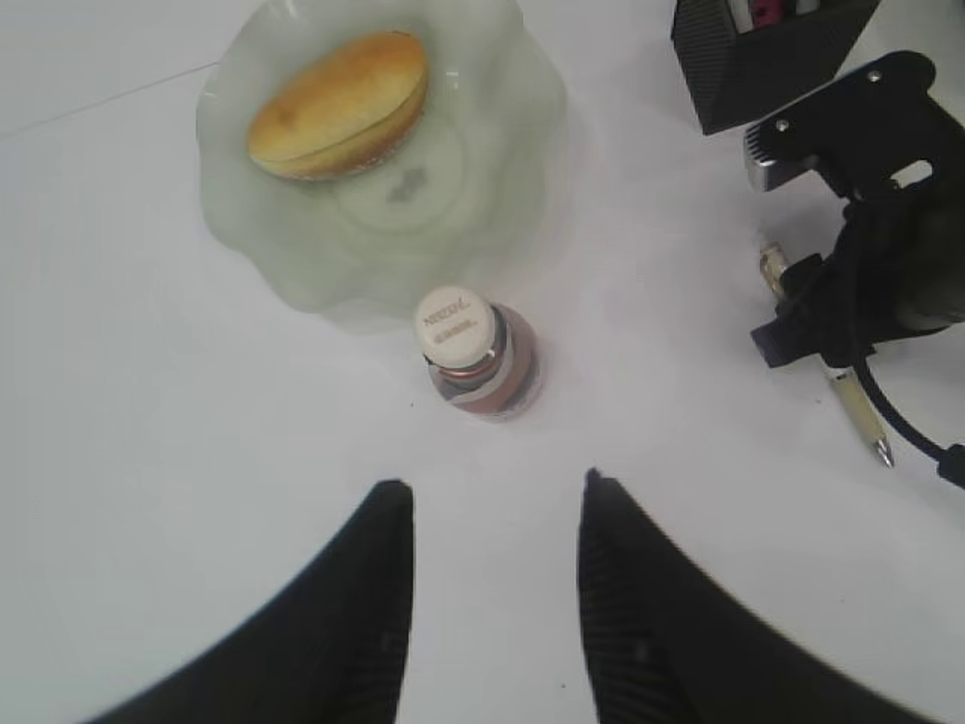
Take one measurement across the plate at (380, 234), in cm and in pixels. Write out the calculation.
True size ≈ 20.5 cm
Edges: (201, 157), (546, 157)
Size in pixels = 546 - 201 = 345 px
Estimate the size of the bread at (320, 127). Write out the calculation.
True size ≈ 11.4 cm
Edges: (260, 164), (427, 64)
Size in pixels = √((427 - 260)² + (164 - 64)²) = 195 px
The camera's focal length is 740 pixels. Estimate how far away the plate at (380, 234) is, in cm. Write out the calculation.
Depth = focal length × true size / size in pixels = 740 × 20.5 / 345 = 44.0 cm
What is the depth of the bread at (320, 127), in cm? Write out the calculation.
Depth = focal length × true size / size in pixels = 740 × 11.4 / 195 = 43.3 cm
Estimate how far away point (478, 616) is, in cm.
42.8
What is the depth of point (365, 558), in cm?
9.1
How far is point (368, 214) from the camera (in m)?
0.48
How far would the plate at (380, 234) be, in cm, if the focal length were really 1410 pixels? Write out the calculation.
Depth = focal length × true size / size in pixels = 1410 × 20.5 / 345 = 83.8 cm
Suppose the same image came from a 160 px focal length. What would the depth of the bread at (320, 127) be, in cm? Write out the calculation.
Depth = focal length × true size / size in pixels = 160 × 11.4 / 195 = 9.4 cm
